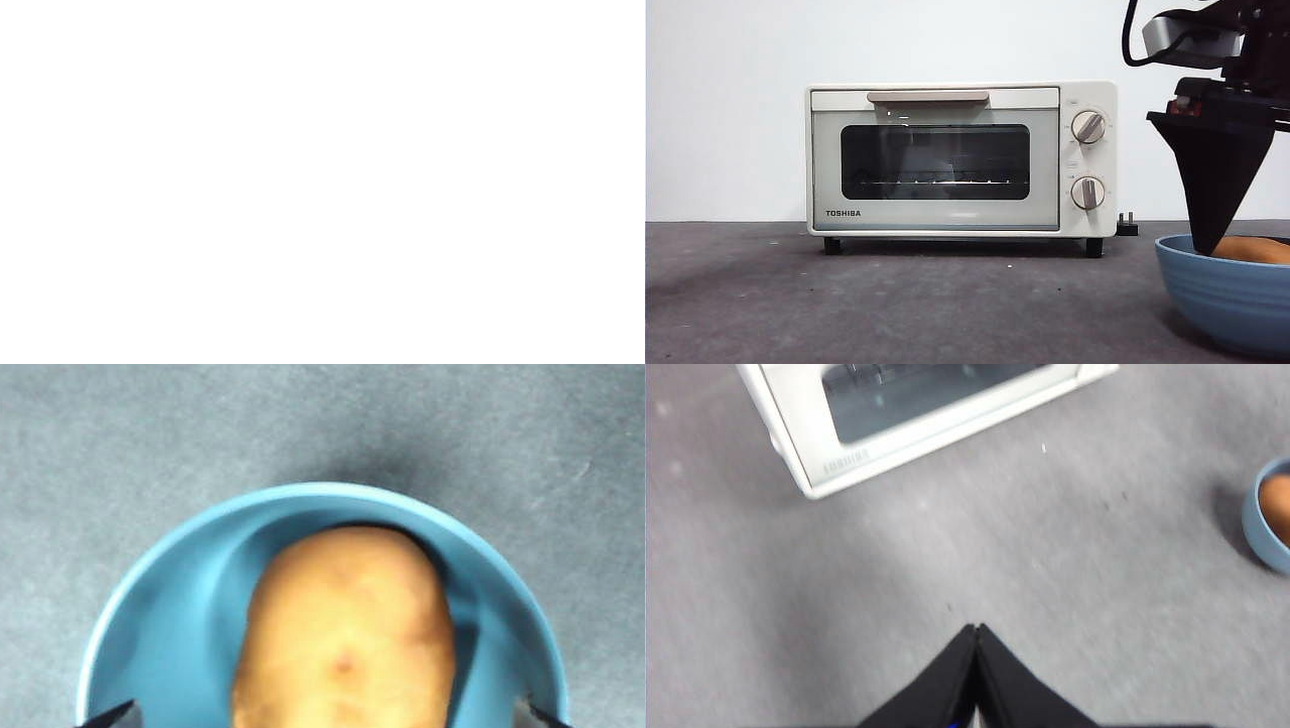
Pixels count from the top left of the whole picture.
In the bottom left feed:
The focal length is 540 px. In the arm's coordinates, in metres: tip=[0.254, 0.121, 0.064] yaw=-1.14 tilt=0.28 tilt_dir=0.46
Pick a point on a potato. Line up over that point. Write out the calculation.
Potato: pixel (342, 683)
Spot straight below the gripper: (336, 714)
Error right in the picture ≈ 0.001 m
Error up in the picture ≈ 0.009 m
Picture right, in the arm's axes = (cos(yaw), sin(yaw)) = (cos(-1.14), sin(-1.14)) = (0.418, -0.909)
Picture up, in the arm's axes = (-sin(yaw), cos(yaw)) = (0.909, 0.418)
Move = error right · picture right + error up · picture up = 0.001 · (0.418, -0.909) + 0.009 · (0.909, 0.418) = (0.009, 0.003) m
New position = tip + move = (0.254, 0.121) + (0.009, 0.003) = (0.263, 0.124) m
Distance to move = √(0.009² + 0.003²) = 0.009 m
Lined up before the move (within 0.02 m)? 0.009 < 0.02, so yes
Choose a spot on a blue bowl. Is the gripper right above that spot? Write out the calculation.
Blue bowl: pixel (171, 624)
Spot straight below the gripper: (336, 714)
Error right in the picture ≈ -0.048 m
Error up in the picture ≈ 0.019 m
Picture right, in the arm's axes = (cos(yaw), sin(yaw)) = (cos(-1.14), sin(-1.14)) = (0.418, -0.909)
Picture up, in the arm's axes = (-sin(yaw), cos(yaw)) = (0.909, 0.418)
Move = error right · picture right + error up · picture up = -0.048 · (0.418, -0.909) + 0.019 · (0.909, 0.418) = (-0.003, 0.052) m
New position = tip + move = (0.254, 0.121) + (-0.003, 0.052) = (0.251, 0.173) m
Distance to move = √((-0.003)² + 0.052²) = 0.052 m
Lined up (within 0.02 m)? 0.052 ≥ 0.02, so no
